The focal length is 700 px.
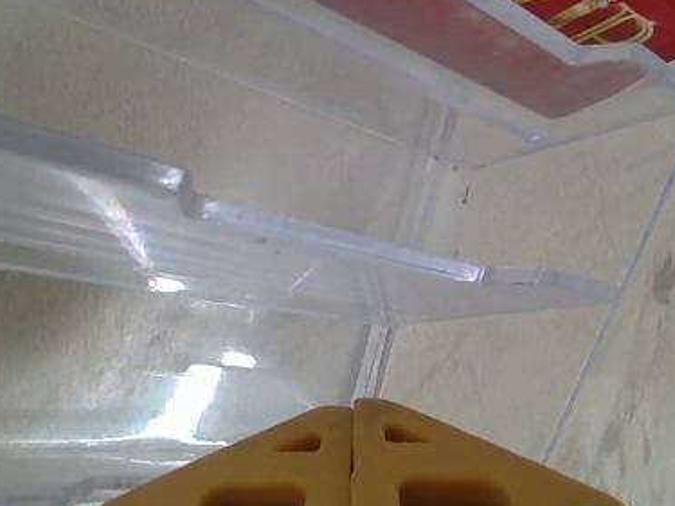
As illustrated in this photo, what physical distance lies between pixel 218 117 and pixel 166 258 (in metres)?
0.025

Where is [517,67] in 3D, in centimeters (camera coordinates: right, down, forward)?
(2.9, -2.9, 10.9)

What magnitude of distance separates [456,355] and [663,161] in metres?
0.101

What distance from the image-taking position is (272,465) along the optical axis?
77mm

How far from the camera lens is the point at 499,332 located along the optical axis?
18.1 cm

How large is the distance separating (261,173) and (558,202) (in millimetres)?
93

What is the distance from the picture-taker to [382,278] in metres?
0.151

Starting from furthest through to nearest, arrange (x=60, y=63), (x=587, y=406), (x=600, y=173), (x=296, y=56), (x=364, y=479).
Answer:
(x=587, y=406), (x=600, y=173), (x=296, y=56), (x=60, y=63), (x=364, y=479)

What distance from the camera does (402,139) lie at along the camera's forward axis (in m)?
0.147

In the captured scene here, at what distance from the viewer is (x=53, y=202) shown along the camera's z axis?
105 millimetres

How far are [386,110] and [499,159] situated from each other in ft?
0.127

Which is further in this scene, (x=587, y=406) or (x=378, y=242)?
(x=587, y=406)

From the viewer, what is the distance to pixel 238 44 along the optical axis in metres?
0.119

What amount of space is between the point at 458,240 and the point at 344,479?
98mm

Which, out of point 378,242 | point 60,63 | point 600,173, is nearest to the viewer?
point 60,63

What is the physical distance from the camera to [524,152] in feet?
0.565

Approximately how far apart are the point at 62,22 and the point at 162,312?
0.163 feet

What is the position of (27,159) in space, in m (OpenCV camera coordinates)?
(-0.045, -0.014, 0.101)

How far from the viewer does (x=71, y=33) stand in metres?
0.102

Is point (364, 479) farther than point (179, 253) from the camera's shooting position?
No

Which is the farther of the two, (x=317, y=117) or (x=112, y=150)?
(x=317, y=117)

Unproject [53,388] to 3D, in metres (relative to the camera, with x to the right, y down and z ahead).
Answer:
(-0.045, 0.021, 0.113)

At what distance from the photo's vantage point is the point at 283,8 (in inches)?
4.77
